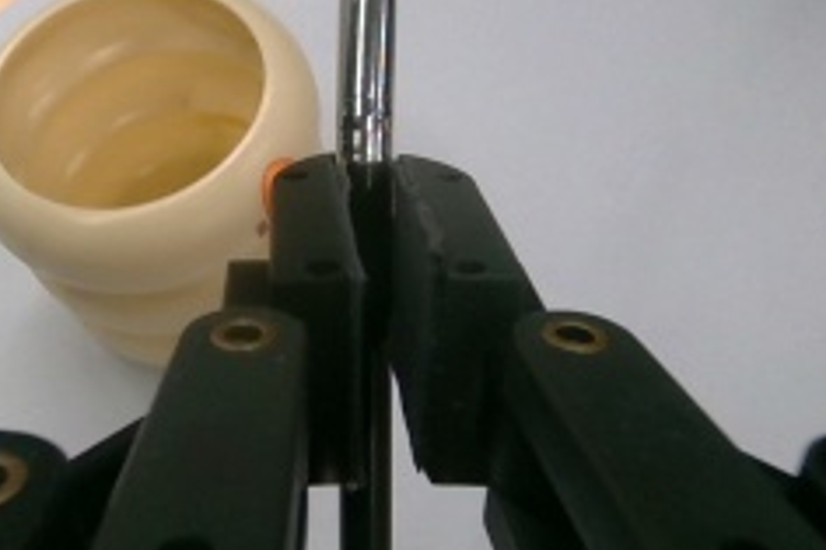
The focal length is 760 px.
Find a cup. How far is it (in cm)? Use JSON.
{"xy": [145, 99], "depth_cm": 26.3}
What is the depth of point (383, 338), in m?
0.111
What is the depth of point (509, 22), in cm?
33.1
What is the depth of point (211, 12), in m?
0.226
